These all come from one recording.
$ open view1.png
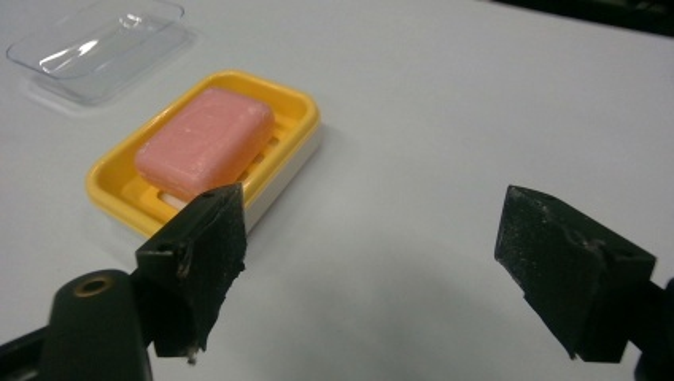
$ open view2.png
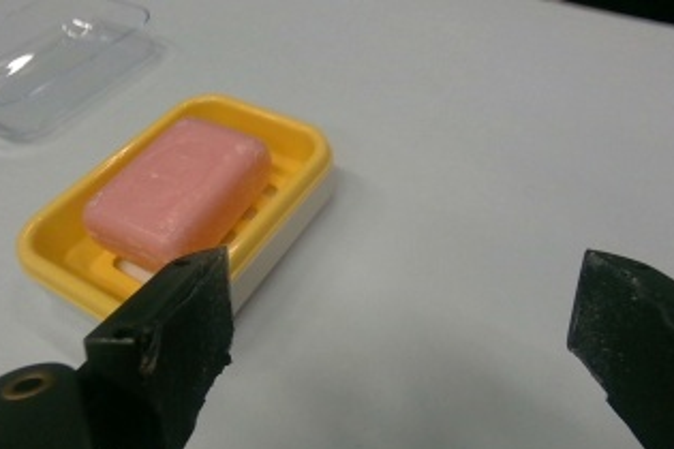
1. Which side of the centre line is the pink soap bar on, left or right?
Left
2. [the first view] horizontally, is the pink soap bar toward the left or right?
Left
